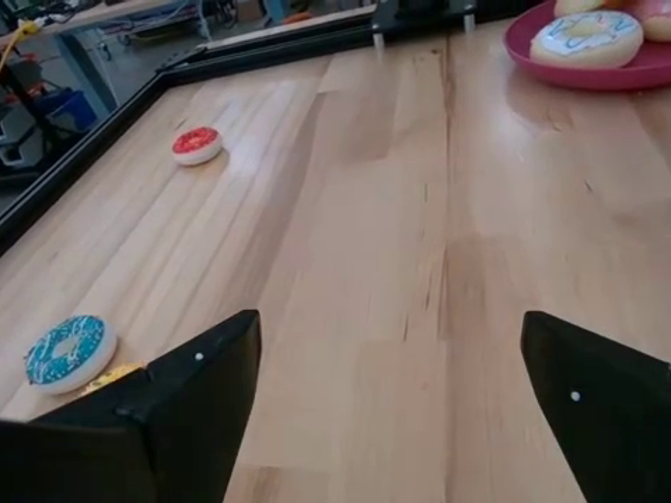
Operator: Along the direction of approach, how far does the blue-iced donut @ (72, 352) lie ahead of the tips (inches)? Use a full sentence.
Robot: Only counting the approach direction, the blue-iced donut @ (72, 352) is forward of the fingertip plane by 4.8 in.
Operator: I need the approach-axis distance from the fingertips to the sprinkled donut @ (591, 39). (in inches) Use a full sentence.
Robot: Along where the gripper points, the separation between its tips and the sprinkled donut @ (591, 39) is 11.5 in.
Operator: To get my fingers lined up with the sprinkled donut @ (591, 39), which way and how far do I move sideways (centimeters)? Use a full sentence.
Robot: The horizontal offset in the image from the tool tip to the sprinkled donut @ (591, 39) is 17.4 cm right.
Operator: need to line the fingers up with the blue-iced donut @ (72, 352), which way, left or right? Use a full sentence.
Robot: The lateral correction needed for the blue-iced donut @ (72, 352) is to the left.
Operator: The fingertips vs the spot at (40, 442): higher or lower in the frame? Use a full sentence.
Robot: The fingertips are higher in the frame.
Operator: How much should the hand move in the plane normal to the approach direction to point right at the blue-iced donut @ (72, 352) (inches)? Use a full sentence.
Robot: To line the gripper up with the blue-iced donut @ (72, 352) in its own frame, it should move 6.6 in left and 3.2 in down.
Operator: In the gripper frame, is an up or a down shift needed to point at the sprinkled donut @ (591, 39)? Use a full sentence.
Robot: For pointing at the sprinkled donut @ (591, 39), the required vertical shift in gripper coordinates is up.
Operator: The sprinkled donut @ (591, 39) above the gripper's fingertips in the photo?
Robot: Yes.
